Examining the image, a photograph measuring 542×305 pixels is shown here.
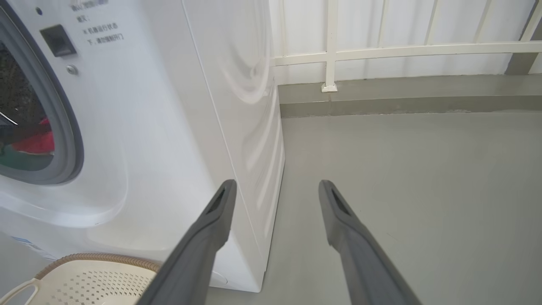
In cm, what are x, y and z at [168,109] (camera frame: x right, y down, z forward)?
(-8.0, -4.8, 16.2)

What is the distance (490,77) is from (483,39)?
23.0 cm

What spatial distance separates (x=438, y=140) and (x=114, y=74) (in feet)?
3.152

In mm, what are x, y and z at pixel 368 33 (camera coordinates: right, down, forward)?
(443, -619, 918)

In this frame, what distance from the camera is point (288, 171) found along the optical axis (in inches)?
28.42

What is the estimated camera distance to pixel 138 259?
1.240ft

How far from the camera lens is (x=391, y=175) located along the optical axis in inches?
25.72

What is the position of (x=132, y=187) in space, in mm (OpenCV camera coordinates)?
(-158, 20, 237)

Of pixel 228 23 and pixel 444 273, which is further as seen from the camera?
pixel 444 273

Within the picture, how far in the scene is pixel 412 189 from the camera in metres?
0.597

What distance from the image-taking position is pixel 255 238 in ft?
1.217

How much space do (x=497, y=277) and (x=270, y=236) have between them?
48.2 centimetres

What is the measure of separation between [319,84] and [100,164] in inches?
42.23

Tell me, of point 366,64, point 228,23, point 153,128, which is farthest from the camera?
point 366,64

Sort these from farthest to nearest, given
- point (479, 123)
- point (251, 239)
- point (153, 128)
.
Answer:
point (479, 123)
point (251, 239)
point (153, 128)

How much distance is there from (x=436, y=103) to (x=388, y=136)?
297 millimetres

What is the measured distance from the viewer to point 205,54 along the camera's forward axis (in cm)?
18.9

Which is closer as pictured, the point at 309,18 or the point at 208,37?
the point at 208,37

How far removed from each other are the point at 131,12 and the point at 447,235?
2.198ft

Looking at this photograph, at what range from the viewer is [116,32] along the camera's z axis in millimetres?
130

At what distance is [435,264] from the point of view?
0.436m

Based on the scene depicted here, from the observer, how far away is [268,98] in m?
0.477

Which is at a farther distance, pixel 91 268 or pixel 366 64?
pixel 366 64
